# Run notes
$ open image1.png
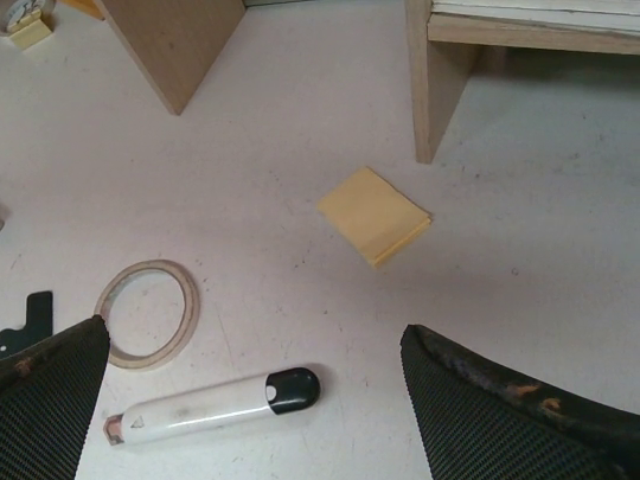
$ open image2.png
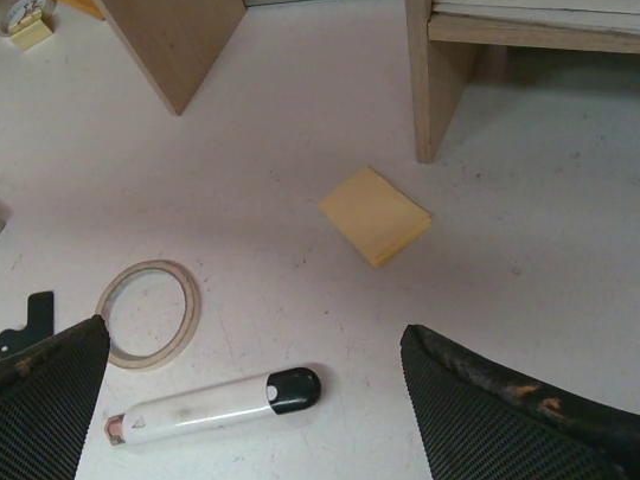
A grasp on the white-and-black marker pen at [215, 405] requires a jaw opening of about 2.8 cm.
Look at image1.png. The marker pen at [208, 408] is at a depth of 31.7 cm.
